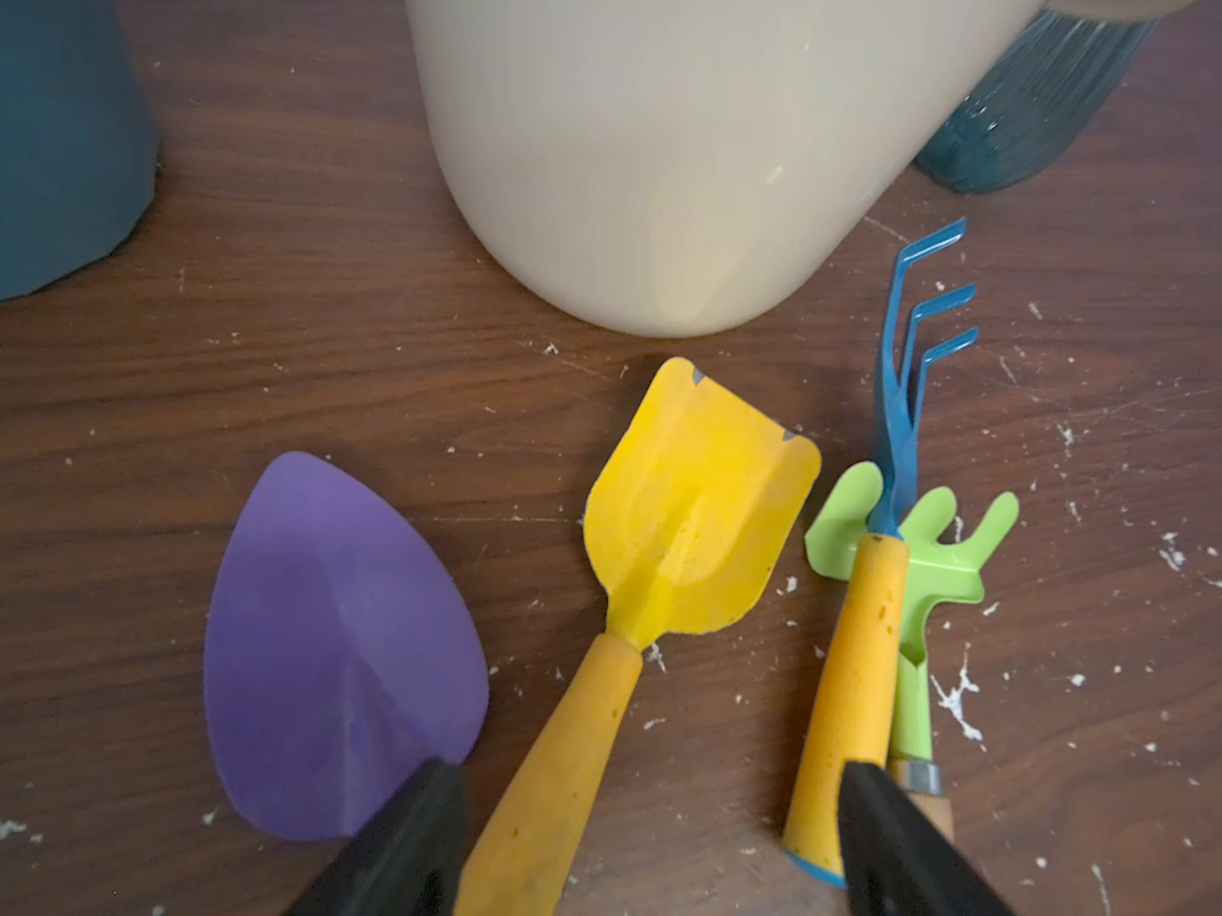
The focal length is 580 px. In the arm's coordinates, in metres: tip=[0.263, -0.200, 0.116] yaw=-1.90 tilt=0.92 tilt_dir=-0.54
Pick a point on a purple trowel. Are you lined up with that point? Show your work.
Purple trowel: pixel (345, 672)
Spot straight below the gripper: (574, 745)
Offset right in the picture ≈ -0.066 m
Offset up in the picture ≈ 0.019 m
Picture right, in the arm's axes = (cos(yaw), sin(yaw)) = (cos(-1.90), sin(-1.90)) = (-0.323, -0.946)
Picture up, in the arm's axes = (-sin(yaw), cos(yaw)) = (0.946, -0.323)
Move = offset right × picture right + offset up × picture up = -0.066 × (-0.323, -0.946) + 0.019 × (0.946, -0.323) = (0.039, 0.056) m
Target = tip + move = (0.263, -0.200) + (0.039, 0.056) = (0.302, -0.144) m
Length of the move = √(0.039² + 0.056²) = 0.068 m
Lined up (within 0.02 m)? 0.068 ≥ 0.02, so no
